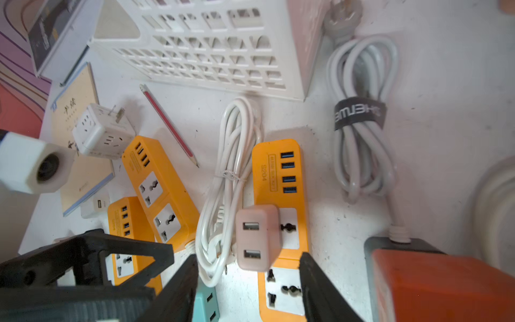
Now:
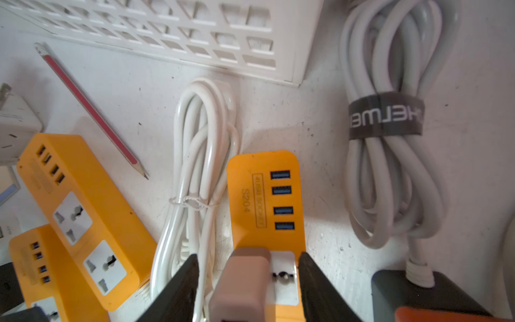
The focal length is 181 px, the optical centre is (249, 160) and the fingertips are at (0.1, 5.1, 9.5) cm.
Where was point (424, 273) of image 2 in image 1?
[400, 231]
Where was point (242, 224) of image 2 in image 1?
[260, 189]
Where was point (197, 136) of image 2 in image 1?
[234, 132]
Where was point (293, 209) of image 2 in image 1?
[295, 177]
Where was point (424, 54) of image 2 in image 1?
[380, 74]
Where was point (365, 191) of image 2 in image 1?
[342, 162]
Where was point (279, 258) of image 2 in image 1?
[286, 213]
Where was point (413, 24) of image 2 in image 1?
[370, 57]
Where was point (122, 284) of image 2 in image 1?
[177, 234]
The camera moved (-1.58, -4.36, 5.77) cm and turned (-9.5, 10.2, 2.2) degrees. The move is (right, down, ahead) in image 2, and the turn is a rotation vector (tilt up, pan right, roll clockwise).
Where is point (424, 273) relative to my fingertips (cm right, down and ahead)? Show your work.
Match in image 1: (400, 231)
Lens distortion: small
Corrected for the turn = (400, 231) rotated by (9.5, -10.2, -2.2) degrees = (349, 188)
Parallax in y = 188 - 273 = -85 px
Pixels from centre = 188 - 160 = 28 px
Depth = (focal length × move down - pixels from centre × move ahead) / parallax = (181 × (-4.36) - 28 × 5.77) / (-85) = (-789.16 - 161.56) / (-85) = -950.72 / (-85) = 11.2 cm
Right of the camera ≈ 10.9 cm
Down from the camera ≈ 6.5 cm
Offset = (right, down, depth) - fingertips = (10.9, 6.5, 11.2) - (0.1, 5.1, 9.5) = (10.8, 1.4, 1.7) cm
If I closed now, would that point be between the fingertips? no
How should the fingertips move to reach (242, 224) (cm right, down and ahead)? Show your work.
Match in image 1: (260, 189)
Lens distortion: small
Corrected for the turn = (260, 189) rotated by (9.5, -10.2, -2.2) degrees = (228, 159)
Parallax in y = 159 - 224 = -65 px
Pixels from centre = 159 - 160 = -1 px
Depth = (focal length × move down - pixels from centre × move ahead) / parallax = (181 × (-4.36) - (-1) × 5.77) / (-65) = (-789.16 - (-5.77)) / (-65) = -783.39 / (-65) = 12.1 cm
Right of the camera ≈ -0.5 cm
Down from the camera ≈ 3.9 cm
Offset = (right, down, depth) - fingertips = (-0.5, 3.9, 12.1) - (0.1, 5.1, 9.5) = (-0.6, -1.2, 2.6) cm
If I closed now, would that point be between the fingertips? no
